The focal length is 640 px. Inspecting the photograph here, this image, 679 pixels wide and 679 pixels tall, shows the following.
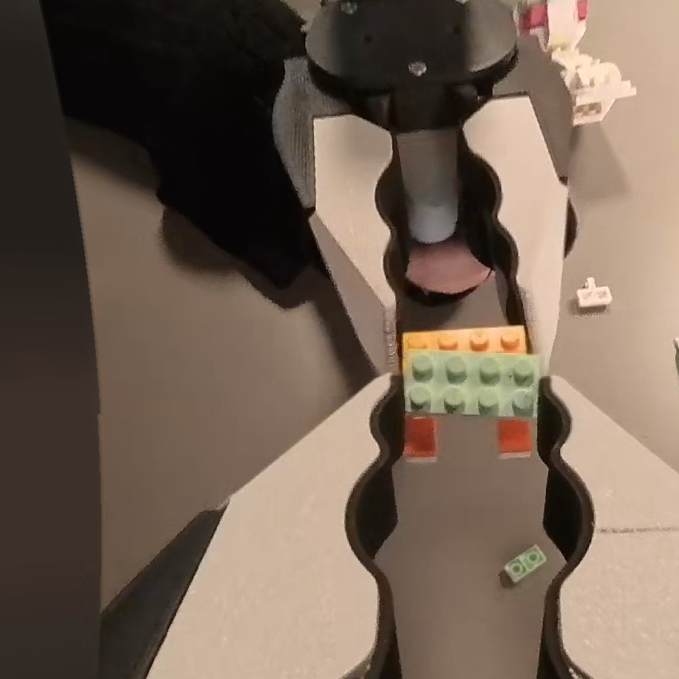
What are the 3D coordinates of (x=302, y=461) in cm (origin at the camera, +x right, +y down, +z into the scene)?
(-0.5, 2.1, 10.8)

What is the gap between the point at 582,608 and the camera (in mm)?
70

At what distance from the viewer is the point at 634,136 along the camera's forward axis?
0.355 meters

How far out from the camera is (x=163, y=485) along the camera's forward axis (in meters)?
0.285

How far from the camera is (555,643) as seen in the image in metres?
0.066

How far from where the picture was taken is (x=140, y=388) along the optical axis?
0.312m

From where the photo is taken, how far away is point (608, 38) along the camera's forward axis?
15.67 inches

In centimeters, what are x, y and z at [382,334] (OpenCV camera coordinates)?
(1.3, 0.0, 17.9)

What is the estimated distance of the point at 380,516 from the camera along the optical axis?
104 mm

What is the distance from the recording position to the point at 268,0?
1.134 ft

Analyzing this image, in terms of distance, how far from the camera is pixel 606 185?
13.41 inches
